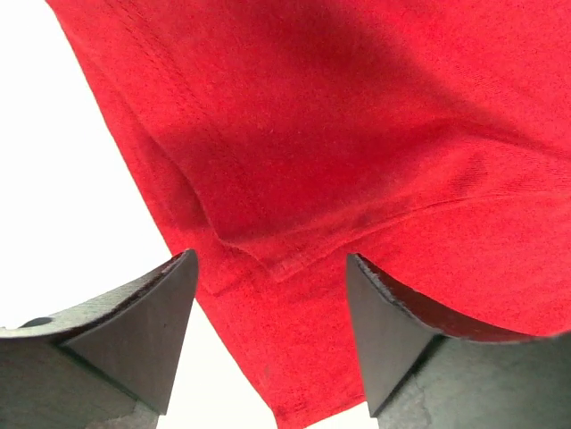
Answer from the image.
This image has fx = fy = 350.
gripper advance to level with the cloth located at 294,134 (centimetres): 4.6
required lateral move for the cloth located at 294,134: right
